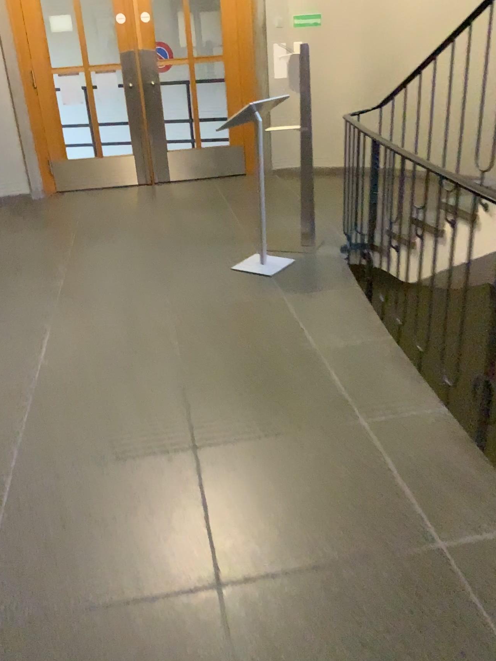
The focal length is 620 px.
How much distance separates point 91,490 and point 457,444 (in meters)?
1.36

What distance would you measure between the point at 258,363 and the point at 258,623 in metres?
1.44

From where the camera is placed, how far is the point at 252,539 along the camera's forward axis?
1.96 meters

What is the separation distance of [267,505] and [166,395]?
2.78ft

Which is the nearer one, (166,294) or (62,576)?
(62,576)

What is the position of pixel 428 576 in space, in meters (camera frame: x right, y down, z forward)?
(0.52, 0.71, 1.79)

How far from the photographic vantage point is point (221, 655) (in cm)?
160

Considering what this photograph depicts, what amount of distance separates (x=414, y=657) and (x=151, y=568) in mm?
778

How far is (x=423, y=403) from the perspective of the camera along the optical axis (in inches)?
102

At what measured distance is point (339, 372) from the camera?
2.86 metres

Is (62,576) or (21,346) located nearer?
(62,576)

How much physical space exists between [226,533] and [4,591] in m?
0.68

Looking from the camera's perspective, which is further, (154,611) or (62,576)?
(62,576)

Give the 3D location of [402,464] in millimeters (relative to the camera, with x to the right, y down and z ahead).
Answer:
(559, 485, 2245)

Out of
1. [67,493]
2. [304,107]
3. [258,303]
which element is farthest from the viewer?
[304,107]

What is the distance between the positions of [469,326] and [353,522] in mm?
899

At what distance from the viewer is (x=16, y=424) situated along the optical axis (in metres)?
2.63

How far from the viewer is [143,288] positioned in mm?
3929

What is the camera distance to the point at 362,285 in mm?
3702

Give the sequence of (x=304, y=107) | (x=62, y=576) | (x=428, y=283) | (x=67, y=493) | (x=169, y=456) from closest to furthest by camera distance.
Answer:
(x=62, y=576) < (x=67, y=493) < (x=169, y=456) < (x=428, y=283) < (x=304, y=107)

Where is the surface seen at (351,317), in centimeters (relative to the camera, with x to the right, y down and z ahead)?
(56, -7, 337)

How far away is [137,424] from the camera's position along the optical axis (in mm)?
2579

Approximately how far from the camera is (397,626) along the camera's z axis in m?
1.65
